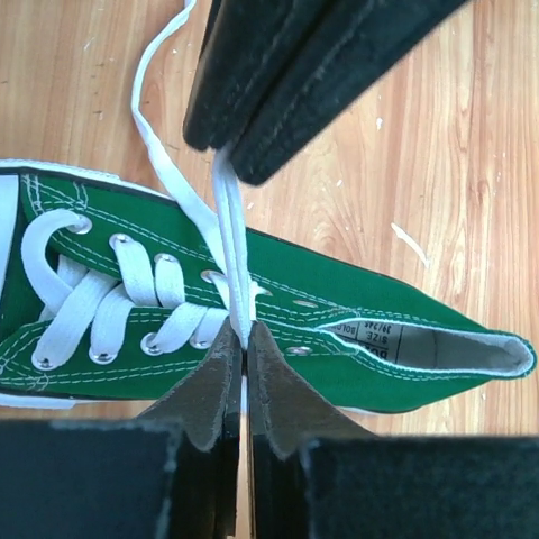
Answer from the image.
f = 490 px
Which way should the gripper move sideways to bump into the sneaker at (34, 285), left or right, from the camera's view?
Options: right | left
left
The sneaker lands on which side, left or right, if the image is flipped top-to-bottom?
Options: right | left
left
